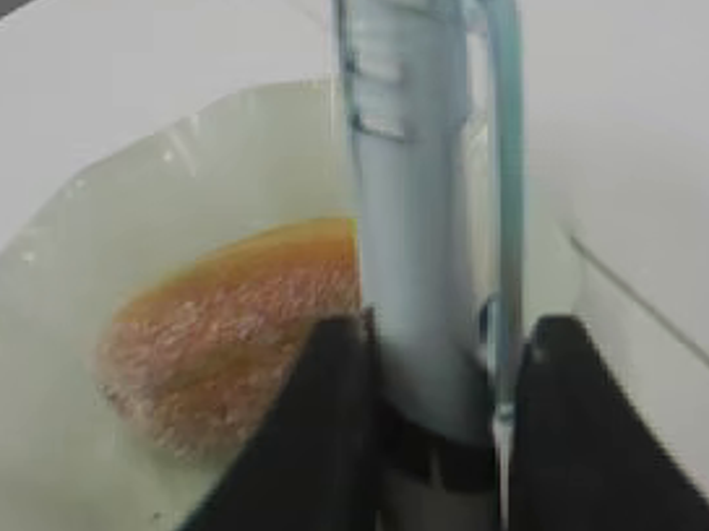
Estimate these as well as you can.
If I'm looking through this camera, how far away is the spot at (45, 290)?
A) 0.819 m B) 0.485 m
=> B
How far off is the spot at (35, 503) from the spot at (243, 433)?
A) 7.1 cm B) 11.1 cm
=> A
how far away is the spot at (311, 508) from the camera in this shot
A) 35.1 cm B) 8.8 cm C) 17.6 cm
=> B
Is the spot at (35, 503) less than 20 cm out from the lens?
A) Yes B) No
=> B
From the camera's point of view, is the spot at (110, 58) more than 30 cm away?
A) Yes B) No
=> A
